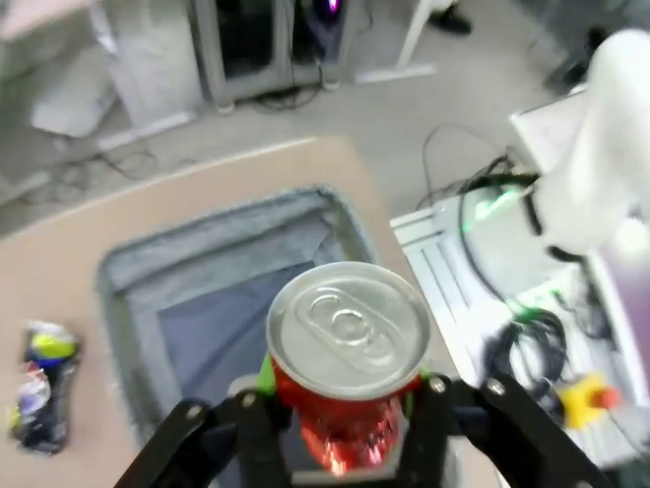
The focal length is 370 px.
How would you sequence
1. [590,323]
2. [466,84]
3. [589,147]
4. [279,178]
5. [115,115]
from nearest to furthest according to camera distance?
[589,147] → [279,178] → [590,323] → [115,115] → [466,84]

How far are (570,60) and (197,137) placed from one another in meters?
2.528

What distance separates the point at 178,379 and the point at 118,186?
50.79 inches

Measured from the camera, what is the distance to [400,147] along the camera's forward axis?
1.591m

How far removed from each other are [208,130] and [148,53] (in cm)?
43.4

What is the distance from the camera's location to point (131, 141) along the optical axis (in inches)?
54.88

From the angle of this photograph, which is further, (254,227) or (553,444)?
(254,227)

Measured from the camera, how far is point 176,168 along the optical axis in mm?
1380

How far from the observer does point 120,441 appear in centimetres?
27.9

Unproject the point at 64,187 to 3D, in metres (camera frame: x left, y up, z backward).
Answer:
(1.112, 0.266, -1.279)

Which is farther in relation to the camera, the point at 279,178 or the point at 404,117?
the point at 404,117

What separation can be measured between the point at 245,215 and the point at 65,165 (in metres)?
1.521

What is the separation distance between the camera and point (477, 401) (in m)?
0.098

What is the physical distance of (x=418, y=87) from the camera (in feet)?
5.803

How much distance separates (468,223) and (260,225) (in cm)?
36.2

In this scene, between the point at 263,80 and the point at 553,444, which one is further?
the point at 263,80

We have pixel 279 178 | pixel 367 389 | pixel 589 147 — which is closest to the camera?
pixel 367 389

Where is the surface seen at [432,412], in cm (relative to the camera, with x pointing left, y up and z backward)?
(-2.9, -4.5, -9.2)

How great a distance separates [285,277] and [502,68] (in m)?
2.320

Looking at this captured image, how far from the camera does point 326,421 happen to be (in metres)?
0.114

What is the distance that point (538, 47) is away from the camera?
2183 millimetres

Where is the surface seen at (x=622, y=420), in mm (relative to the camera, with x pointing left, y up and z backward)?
(-548, -314, -464)

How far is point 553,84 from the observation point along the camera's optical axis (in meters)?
1.997
